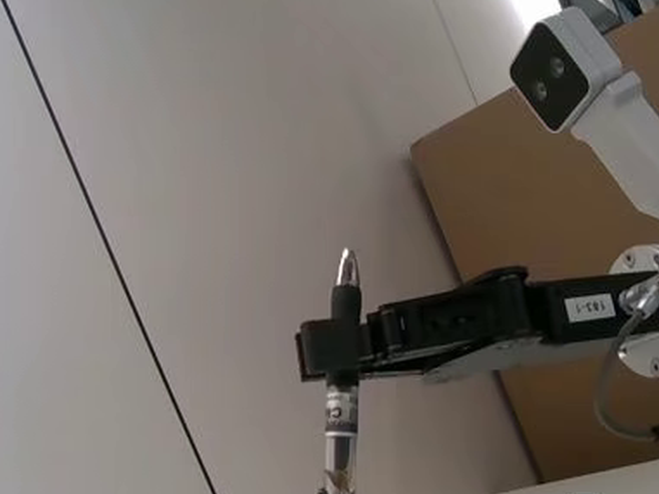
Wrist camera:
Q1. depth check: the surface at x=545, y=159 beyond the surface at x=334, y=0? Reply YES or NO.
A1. NO.

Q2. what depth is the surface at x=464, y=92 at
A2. 140.3cm.

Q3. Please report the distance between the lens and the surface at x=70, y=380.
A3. 50.8cm.

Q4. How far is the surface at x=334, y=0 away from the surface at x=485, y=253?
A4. 45.2cm.

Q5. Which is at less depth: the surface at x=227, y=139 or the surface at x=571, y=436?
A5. The surface at x=227, y=139.

